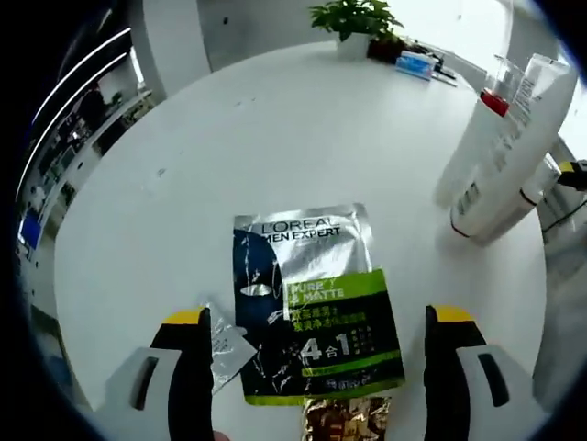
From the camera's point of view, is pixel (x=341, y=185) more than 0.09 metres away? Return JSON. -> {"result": true}
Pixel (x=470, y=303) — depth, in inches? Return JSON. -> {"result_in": 4.8}
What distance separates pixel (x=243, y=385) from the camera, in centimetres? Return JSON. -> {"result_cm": 10.1}
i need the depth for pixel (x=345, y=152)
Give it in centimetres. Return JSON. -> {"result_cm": 21.7}
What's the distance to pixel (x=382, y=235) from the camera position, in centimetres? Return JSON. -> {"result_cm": 16.1}
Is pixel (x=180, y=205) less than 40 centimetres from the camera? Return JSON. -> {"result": true}
